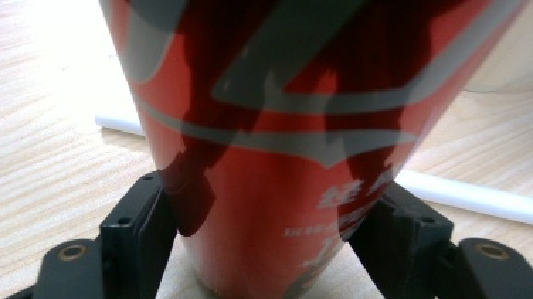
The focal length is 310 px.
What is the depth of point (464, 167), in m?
0.153
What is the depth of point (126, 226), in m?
0.068
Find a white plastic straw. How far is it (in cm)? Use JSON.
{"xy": [462, 194], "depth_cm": 13.5}
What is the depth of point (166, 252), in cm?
8.8
